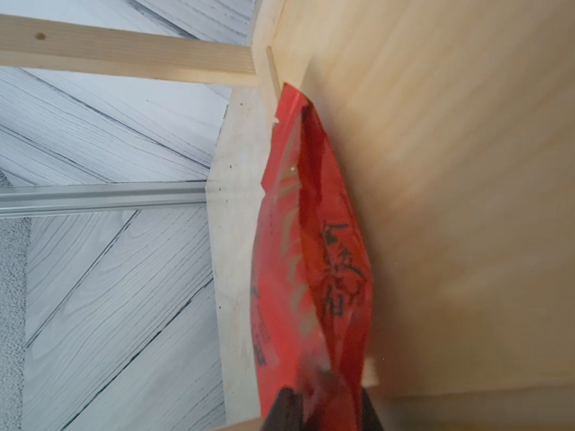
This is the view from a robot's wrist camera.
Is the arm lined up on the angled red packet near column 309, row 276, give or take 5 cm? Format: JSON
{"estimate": true}
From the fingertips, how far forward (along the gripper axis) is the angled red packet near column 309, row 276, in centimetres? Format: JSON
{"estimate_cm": 0.7}
